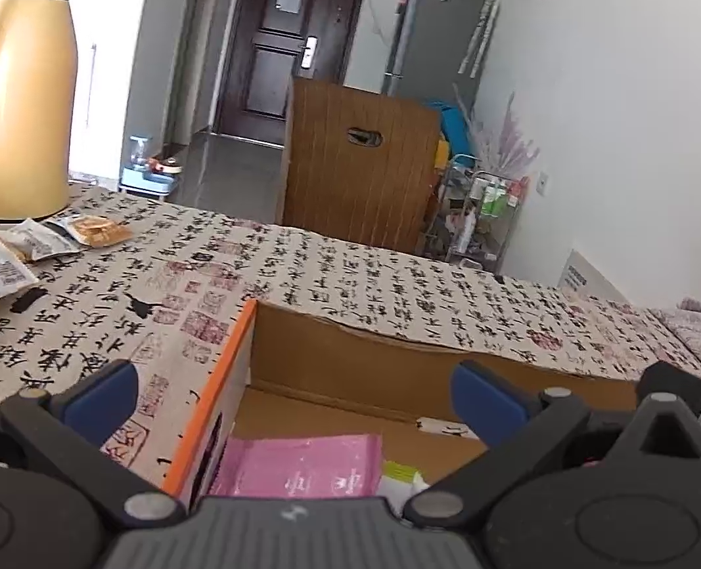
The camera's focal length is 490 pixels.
Depth reading at pixel x=512, y=20 in metres?

2.385 m

How much distance lies between pixel x=364, y=176 and pixel x=194, y=128, point to point in metres?

3.335 m

What's the spatial distance between pixel x=503, y=81 and pixel x=386, y=188 in metres?

1.714 m

Say the depth of pixel x=136, y=463. [metres]

0.248 m

Is pixel x=252, y=389 in excess of 0.2 m from the lens? Write 1 for yes and 0 for no.

1

Need the closer of pixel x=503, y=81 and pixel x=194, y=128 to the camera.

Pixel x=503, y=81

What is the direct line distance between pixel x=136, y=463 and pixel x=252, y=389 in metres?

0.105 m

